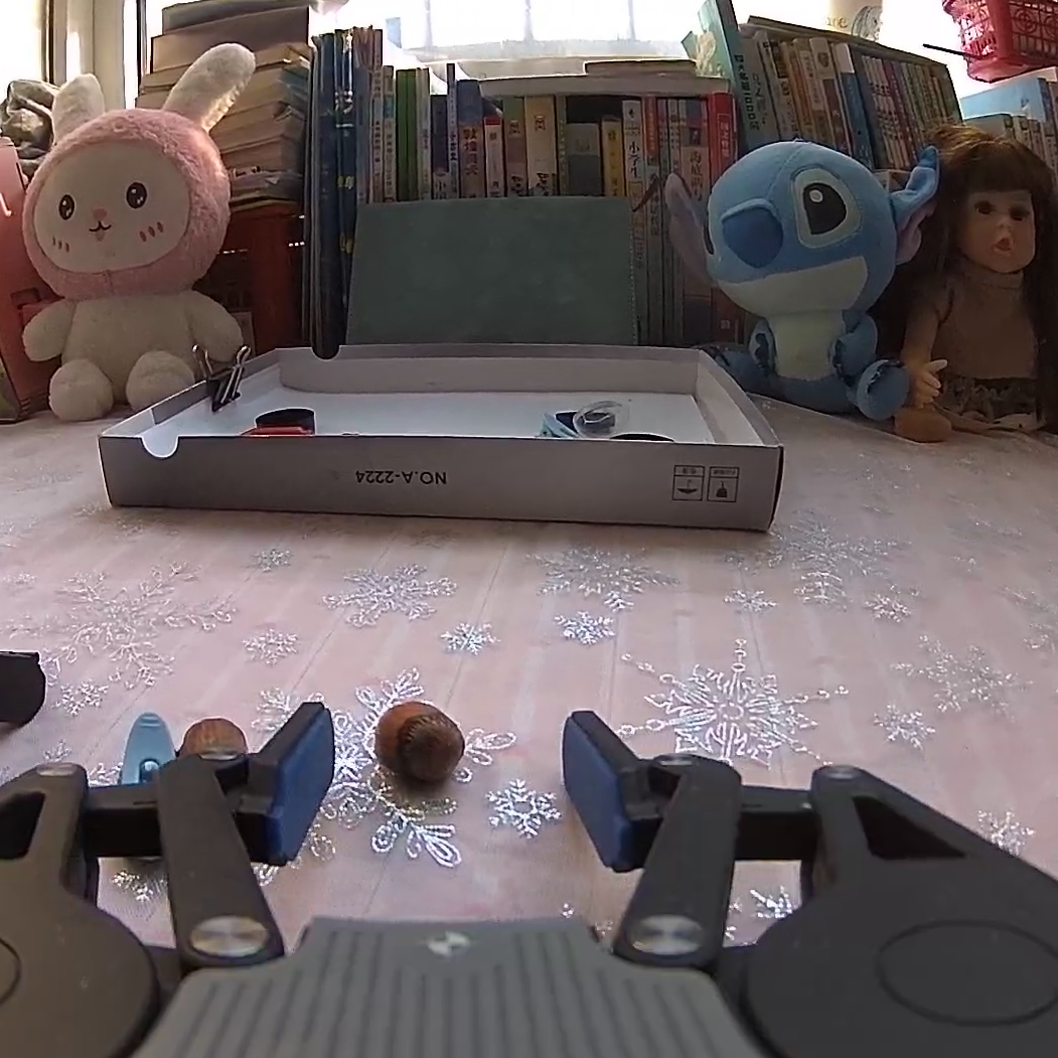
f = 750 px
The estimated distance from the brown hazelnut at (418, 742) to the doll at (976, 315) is 49.1 cm.
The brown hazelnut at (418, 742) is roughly 2.1 cm across.
